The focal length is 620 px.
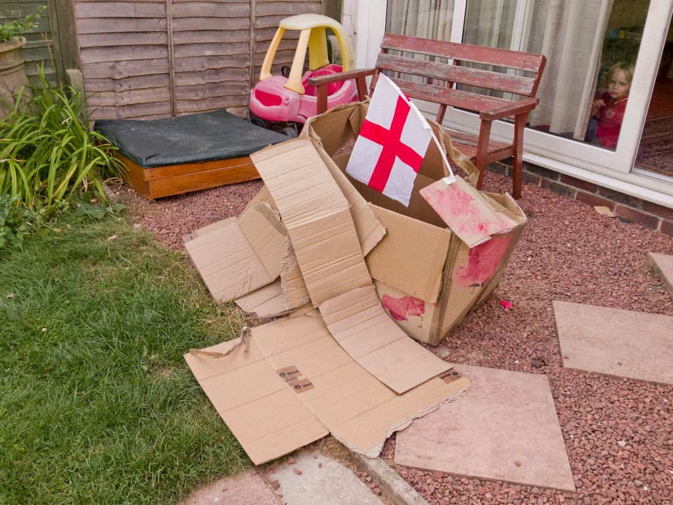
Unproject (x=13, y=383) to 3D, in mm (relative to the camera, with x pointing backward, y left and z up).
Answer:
(-2348, 1216, -491)

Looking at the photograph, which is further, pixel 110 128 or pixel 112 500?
pixel 110 128

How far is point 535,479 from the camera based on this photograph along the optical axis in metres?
2.02

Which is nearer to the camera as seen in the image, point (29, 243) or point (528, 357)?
point (528, 357)

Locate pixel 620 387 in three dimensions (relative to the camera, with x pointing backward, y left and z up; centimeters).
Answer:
(-245, -112, -53)

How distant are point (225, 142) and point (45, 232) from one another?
139 centimetres

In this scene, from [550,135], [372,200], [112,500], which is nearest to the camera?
[112,500]

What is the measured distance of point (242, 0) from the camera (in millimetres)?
5016

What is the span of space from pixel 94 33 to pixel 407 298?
3.25 metres

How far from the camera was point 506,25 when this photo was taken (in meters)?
4.39

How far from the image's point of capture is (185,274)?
10.2 ft

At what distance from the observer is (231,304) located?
288cm

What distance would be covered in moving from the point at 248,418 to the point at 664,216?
280cm

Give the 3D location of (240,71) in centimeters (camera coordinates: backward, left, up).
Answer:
(-524, 81, 152)

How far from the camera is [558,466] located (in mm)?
2068

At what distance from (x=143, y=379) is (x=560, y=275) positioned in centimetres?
215

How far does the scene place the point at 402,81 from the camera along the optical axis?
4430mm

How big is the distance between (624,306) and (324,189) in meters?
1.58

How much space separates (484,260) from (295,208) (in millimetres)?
804

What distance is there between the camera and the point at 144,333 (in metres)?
2.63

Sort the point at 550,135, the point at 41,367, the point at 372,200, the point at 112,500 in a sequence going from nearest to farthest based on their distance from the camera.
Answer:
the point at 112,500
the point at 41,367
the point at 372,200
the point at 550,135

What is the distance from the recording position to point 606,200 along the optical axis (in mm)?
3973

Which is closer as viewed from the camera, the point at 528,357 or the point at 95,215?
the point at 528,357
